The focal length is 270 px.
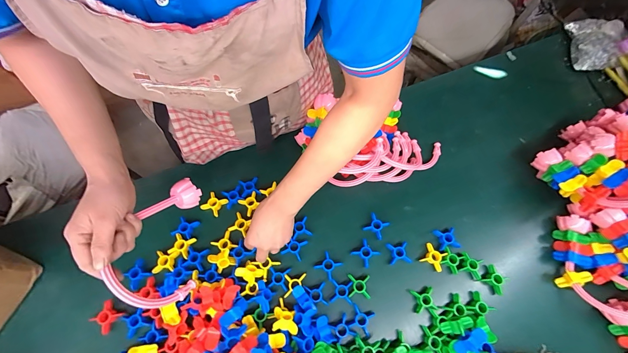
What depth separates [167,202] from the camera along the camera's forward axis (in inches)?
17.40

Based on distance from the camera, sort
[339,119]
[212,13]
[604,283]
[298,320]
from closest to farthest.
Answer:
[212,13] < [339,119] < [298,320] < [604,283]

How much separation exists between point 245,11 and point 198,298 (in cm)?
46.2

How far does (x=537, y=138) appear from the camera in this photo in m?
0.669

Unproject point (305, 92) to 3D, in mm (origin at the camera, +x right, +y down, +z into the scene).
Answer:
(-16, -158, 507)

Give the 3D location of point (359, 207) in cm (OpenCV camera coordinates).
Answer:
(10.1, 6.8, 59.6)

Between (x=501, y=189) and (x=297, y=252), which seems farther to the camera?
(x=501, y=189)

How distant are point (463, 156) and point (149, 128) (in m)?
1.329

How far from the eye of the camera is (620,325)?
49.6 cm

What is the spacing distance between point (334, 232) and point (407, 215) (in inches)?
6.42

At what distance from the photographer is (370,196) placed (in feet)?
1.986

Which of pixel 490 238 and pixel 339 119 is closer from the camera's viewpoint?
pixel 339 119

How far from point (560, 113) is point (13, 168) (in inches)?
60.41

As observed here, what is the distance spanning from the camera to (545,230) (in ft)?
1.922

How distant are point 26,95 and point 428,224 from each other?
166.4cm

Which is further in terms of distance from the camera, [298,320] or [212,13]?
[298,320]

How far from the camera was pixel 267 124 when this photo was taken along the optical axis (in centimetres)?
50.4

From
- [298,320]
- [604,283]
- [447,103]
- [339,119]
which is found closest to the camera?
[339,119]

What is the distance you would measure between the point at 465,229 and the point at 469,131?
0.245 m

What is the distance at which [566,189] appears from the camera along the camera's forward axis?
53.9 cm

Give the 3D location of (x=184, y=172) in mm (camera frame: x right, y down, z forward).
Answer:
(-324, -9, 677)

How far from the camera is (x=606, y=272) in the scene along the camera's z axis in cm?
52.0

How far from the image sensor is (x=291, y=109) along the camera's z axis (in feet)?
1.654
